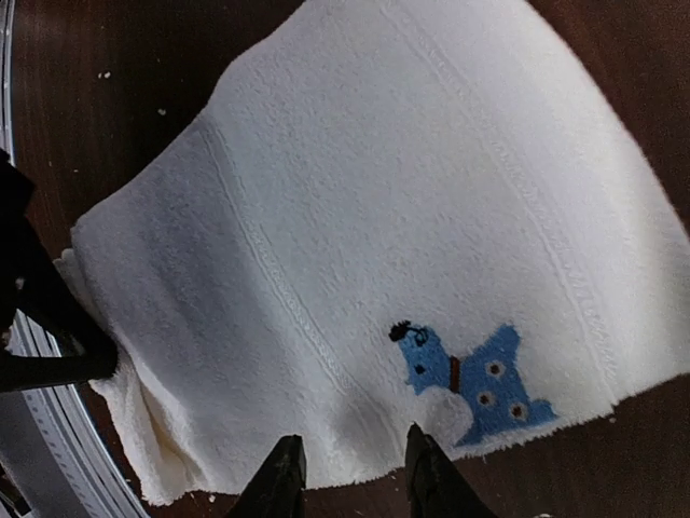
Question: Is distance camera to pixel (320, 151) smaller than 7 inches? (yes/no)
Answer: yes

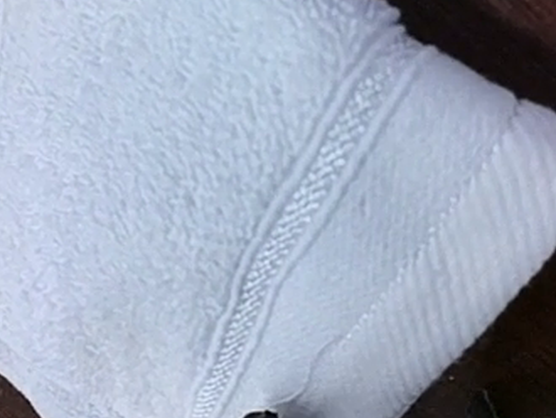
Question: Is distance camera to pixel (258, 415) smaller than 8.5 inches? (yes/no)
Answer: yes

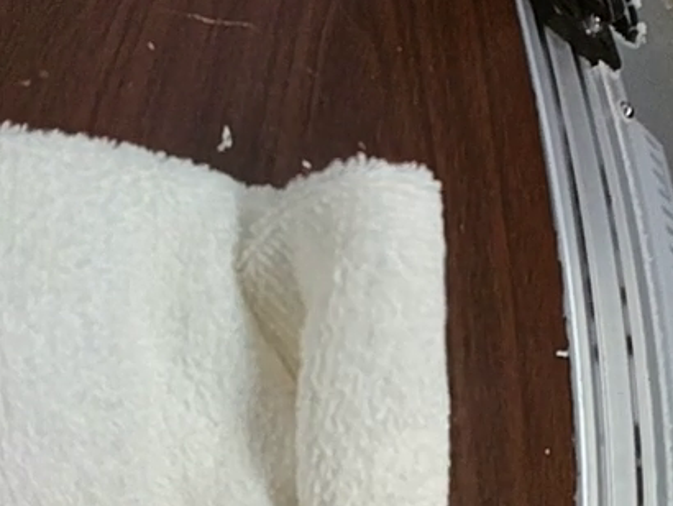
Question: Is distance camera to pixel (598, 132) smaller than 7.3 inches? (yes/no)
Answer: no

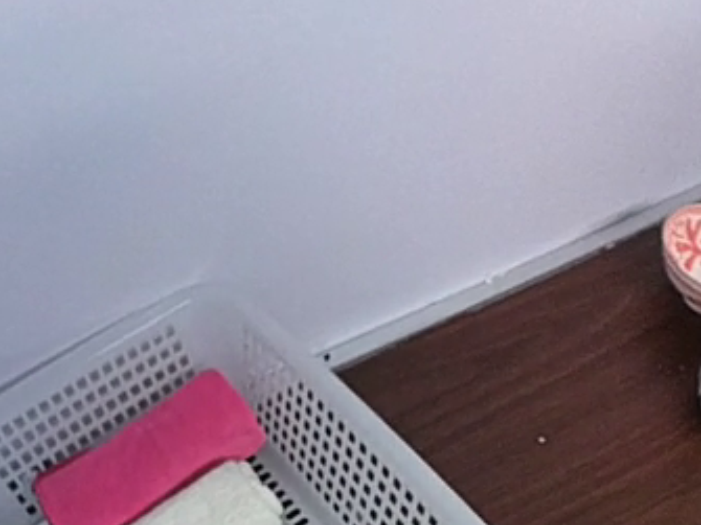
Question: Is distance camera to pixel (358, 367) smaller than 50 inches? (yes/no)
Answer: yes

